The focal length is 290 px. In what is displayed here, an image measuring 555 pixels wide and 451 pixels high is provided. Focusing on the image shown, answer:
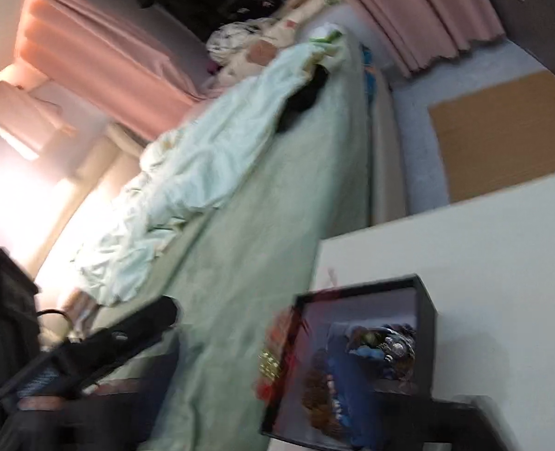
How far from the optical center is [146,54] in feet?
4.874

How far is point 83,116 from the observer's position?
1.976 metres

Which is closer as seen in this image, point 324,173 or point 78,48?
point 324,173

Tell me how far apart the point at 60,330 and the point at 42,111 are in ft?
5.850

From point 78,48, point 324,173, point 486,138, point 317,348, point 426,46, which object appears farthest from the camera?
point 78,48

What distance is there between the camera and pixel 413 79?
130.1 cm

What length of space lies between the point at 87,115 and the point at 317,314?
2687 mm

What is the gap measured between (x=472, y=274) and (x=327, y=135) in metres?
0.409

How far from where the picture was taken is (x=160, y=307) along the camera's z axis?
141mm

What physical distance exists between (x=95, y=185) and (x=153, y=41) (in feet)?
3.915

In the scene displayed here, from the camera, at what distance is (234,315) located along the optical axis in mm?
368

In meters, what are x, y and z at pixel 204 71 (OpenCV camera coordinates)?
(-0.546, -1.243, 1.982)

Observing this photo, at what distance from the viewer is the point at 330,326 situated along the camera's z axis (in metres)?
0.241

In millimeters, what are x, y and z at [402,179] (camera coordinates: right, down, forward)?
(380, -148, 805)

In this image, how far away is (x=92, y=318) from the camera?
107.3 cm

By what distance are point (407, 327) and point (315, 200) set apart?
0.268m

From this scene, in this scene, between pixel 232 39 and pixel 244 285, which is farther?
pixel 232 39

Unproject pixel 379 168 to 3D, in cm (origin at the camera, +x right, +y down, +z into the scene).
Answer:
(24.6, -13.9, 64.8)

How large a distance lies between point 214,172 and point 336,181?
1.327 feet

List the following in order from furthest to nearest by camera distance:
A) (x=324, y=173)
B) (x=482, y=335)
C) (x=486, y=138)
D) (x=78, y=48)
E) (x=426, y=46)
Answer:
(x=78, y=48), (x=426, y=46), (x=486, y=138), (x=324, y=173), (x=482, y=335)

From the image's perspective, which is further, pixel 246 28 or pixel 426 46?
pixel 246 28

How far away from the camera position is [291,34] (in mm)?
1372

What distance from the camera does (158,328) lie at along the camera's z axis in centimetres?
13.4
